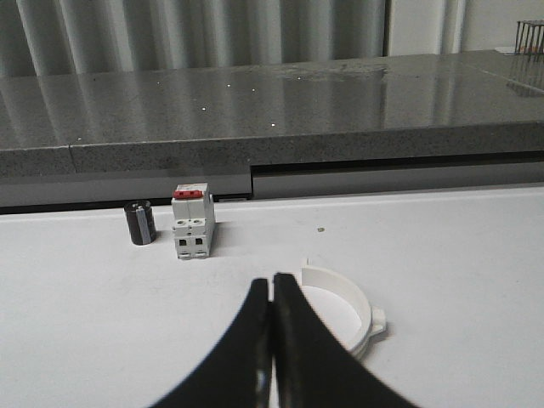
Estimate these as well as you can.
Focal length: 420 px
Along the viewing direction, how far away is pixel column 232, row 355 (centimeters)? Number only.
7.6
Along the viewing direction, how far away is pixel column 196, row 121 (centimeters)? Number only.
62.1
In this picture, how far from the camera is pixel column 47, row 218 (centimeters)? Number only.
57.6
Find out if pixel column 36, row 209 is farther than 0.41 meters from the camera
Yes
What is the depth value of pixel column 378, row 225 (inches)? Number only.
20.0
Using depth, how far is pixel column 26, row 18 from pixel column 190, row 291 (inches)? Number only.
36.5
